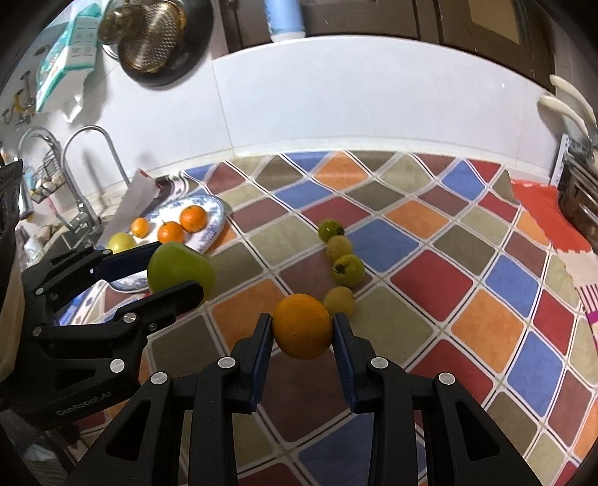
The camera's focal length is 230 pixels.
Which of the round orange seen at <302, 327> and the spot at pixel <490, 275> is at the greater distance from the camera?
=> the spot at pixel <490, 275>
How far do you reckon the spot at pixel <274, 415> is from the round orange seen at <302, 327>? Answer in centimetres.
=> roughly 8.7 centimetres
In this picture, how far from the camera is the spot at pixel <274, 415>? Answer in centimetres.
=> roughly 13.3 centimetres
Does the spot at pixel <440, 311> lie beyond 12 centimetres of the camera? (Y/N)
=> Y
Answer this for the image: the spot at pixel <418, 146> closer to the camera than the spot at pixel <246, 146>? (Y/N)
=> Y
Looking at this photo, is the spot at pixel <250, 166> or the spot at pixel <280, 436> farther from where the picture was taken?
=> the spot at pixel <250, 166>
